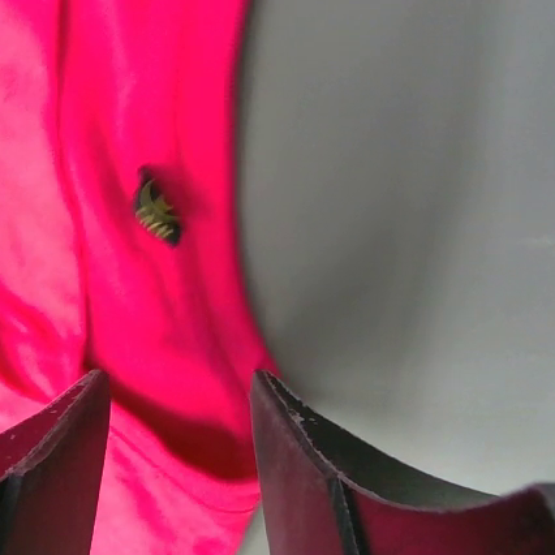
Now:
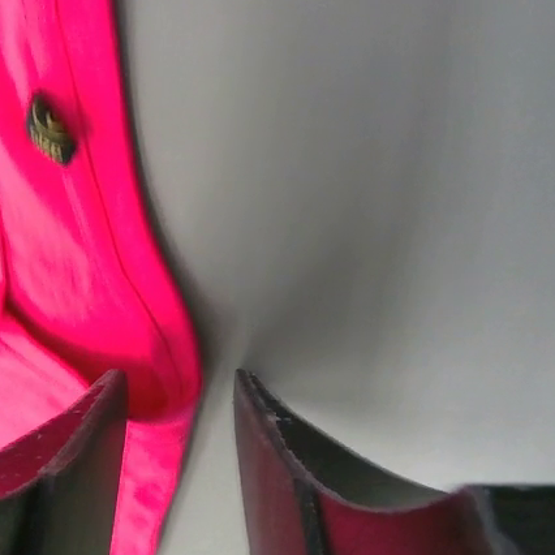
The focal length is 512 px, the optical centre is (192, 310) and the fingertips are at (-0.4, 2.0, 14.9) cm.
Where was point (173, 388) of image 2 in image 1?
[248, 453]
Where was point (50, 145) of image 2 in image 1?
[160, 226]
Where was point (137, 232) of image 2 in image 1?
[232, 309]
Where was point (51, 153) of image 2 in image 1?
[160, 233]
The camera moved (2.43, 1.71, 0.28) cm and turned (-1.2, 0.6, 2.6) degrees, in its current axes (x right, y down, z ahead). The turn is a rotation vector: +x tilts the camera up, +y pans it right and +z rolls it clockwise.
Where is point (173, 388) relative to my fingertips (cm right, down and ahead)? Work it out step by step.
In image 1: (248, 453)
Lens distortion: small
With the camera's turn undone = (248, 453) rotated by (1.2, -0.6, -2.6) degrees = (248, 439)
Shift in x = 248 − 173 = 75 px
Pixels from centre = 248 − 192 = 56 px
Depth = (focal length × move right − pixels from centre × move ahead) ÷ shift = (512 × 2.43 − 56 × 0.28) ÷ 75 = (1244.16 − 15.68) ÷ 75 = 1228.48 ÷ 75 = 16.4 cm
Right of the camera = (x − centre x) × depth ÷ focal length = (173 − 192) × 16.4 ÷ 512 = -0.6 cm
Down from the camera = (y − centre y) × depth ÷ focal length = (388 − 310) × 16.4 ÷ 512 = 2.5 cm
From the fingertips = (right, down, depth) − fingertips = (-0.6, 2.5, 16.4) − (-0.4, 2.0, 14.9) = (-0.2, 0.5, 1.5) cm
Would the fingertips close on that exact spot? maybe
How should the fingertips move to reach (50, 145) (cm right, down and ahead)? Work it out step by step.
In image 1: (160, 226)
Lens distortion: small
With the camera's turn undone = (160, 226) rotated by (1.2, -0.6, -2.6) degrees = (150, 217)
Shift in x = 150 − 50 = 100 px
Pixels from centre = 150 − 192 = -42 px
Depth = (focal length × move right − pixels from centre × move ahead) ÷ shift = (512 × 2.43 − (-42) × 0.28) ÷ 100 = (1244.16 − (-11.76)) ÷ 100 = 1255.92 ÷ 100 = 12.6 cm
Right of the camera = (x − centre x) × depth ÷ focal length = (50 − 192) × 12.6 ÷ 512 = -3.5 cm
Down from the camera = (y − centre y) × depth ÷ focal length = (145 − 310) × 12.6 ÷ 512 = -4.1 cm
From the fingertips = (right, down, depth) − fingertips = (-3.5, -4.1, 12.6) − (-0.4, 2.0, 14.9) = (-3.1, -6.1, -2.3) cm
Would the fingertips close on that exact spot? no
